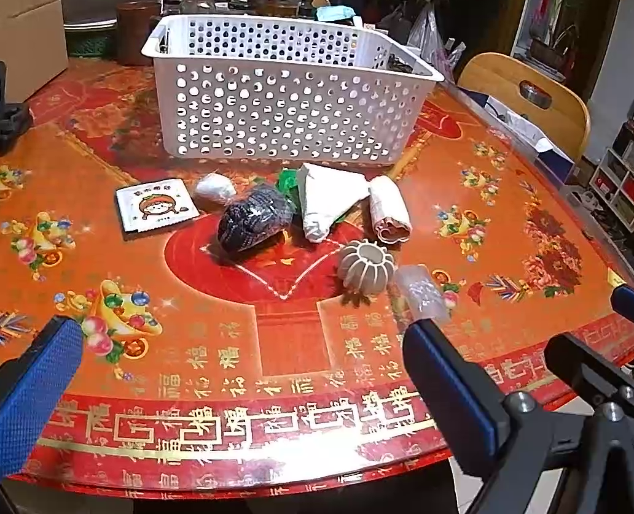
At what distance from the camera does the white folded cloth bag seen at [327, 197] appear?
12 inches
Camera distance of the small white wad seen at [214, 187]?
12 inches
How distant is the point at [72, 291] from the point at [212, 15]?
15 inches
